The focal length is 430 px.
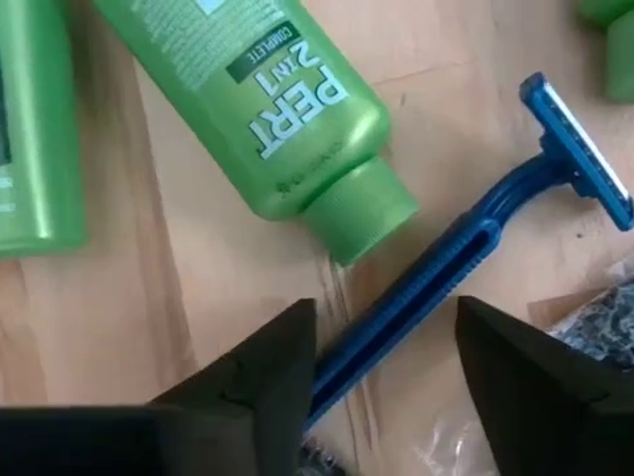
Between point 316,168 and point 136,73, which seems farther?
point 136,73

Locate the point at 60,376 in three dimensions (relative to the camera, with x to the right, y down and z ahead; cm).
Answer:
(-6.6, 3.5, 11.5)

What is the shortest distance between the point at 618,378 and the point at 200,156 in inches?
3.83

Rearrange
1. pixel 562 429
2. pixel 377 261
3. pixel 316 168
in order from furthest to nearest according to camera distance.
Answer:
1. pixel 377 261
2. pixel 316 168
3. pixel 562 429

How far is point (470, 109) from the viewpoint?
3.87 inches

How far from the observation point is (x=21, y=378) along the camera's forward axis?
0.384ft

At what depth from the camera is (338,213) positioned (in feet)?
0.275

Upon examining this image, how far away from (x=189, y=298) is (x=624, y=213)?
10.3cm

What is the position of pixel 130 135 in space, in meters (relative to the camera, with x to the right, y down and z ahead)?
(-0.046, -0.026, 0.111)

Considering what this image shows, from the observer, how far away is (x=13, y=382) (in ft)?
0.385

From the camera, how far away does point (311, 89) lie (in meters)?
0.080

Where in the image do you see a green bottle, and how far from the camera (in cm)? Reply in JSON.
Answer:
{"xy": [279, 119], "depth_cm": 8.1}

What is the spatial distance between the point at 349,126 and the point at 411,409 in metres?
0.068

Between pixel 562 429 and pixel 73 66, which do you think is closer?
pixel 562 429

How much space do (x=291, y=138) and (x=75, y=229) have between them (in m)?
0.059

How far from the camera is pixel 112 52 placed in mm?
111

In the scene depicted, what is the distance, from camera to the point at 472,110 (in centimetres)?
9.8

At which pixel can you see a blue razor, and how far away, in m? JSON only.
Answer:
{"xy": [490, 226], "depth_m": 0.092}

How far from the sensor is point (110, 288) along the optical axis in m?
0.113
